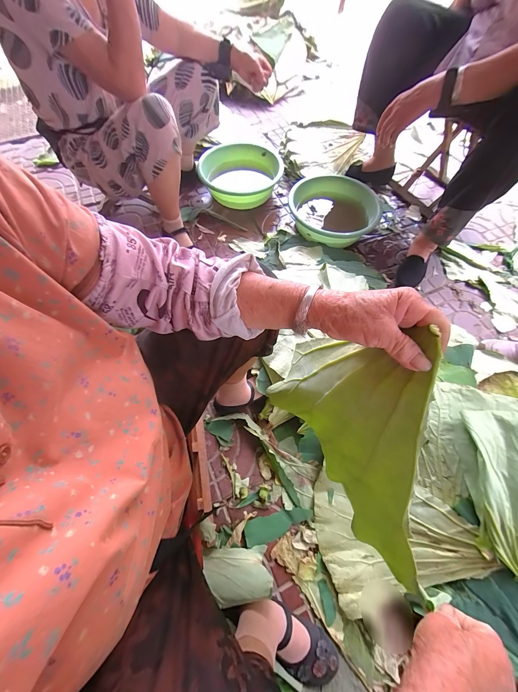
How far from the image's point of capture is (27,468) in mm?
186

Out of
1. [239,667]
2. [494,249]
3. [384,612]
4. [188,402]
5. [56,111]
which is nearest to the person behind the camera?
[239,667]

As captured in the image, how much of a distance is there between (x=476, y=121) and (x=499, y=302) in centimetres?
57.3

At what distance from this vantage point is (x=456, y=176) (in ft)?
2.457

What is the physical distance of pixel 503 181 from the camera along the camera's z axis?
643 millimetres

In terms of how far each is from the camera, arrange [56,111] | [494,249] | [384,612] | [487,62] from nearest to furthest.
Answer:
1. [384,612]
2. [487,62]
3. [56,111]
4. [494,249]

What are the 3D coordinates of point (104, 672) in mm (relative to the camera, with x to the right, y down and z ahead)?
(-143, 302, 226)

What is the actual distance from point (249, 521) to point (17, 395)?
1.916 feet

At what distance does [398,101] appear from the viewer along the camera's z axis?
0.689m

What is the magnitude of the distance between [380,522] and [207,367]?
302mm

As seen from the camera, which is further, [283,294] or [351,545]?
[351,545]

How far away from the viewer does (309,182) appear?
107.9 centimetres

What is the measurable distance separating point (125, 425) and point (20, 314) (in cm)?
12.7

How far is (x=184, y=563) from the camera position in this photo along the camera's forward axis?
328 millimetres

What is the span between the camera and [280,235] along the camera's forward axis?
1.025 metres

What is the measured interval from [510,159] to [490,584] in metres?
0.922

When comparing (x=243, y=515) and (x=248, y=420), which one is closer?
(x=243, y=515)

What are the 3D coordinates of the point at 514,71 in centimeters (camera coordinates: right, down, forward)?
(54.7, -58.4, 55.8)

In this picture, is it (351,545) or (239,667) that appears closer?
(239,667)

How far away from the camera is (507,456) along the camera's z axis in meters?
0.501

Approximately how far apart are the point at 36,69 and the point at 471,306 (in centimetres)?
143.7

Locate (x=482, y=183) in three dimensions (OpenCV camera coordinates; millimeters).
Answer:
(571, -412, 658)

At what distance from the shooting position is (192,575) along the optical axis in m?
0.321
